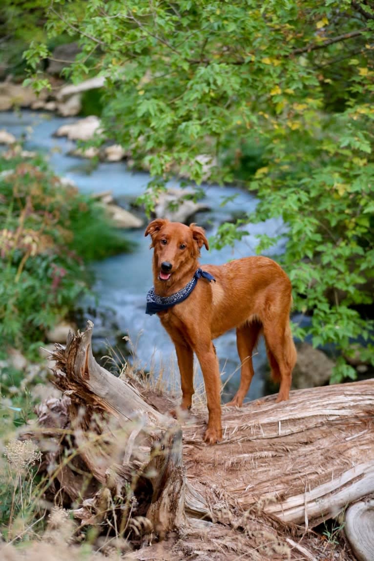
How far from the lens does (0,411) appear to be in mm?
4125

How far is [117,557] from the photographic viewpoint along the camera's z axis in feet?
7.98

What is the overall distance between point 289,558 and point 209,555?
1.69ft

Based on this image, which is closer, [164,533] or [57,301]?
[164,533]

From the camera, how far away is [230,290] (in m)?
4.33

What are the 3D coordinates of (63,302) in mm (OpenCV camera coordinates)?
(-1959, 357, 9062)

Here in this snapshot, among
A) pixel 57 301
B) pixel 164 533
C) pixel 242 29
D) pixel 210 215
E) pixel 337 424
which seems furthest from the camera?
pixel 210 215

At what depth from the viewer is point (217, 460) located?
3.86m

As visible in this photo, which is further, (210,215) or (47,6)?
(210,215)

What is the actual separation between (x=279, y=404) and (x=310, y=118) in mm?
3566

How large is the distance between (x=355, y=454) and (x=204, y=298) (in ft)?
4.94

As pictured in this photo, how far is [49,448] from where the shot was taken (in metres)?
3.99

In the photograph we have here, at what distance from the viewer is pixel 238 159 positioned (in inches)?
319

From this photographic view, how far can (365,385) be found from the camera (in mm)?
4406

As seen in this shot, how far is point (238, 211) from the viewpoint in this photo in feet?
37.7

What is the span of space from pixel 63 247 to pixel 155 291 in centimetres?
535

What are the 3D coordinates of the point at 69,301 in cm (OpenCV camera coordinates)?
(-188, 33, 911)

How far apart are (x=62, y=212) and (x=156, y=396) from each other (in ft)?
18.2

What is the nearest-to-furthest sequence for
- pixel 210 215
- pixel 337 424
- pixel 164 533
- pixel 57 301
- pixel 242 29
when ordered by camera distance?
pixel 164 533 → pixel 337 424 → pixel 242 29 → pixel 57 301 → pixel 210 215

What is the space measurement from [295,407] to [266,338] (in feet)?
2.19

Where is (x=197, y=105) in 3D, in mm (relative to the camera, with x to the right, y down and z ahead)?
(113, -1808, 5883)

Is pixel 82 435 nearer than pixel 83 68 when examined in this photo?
Yes

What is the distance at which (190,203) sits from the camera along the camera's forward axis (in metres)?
11.5
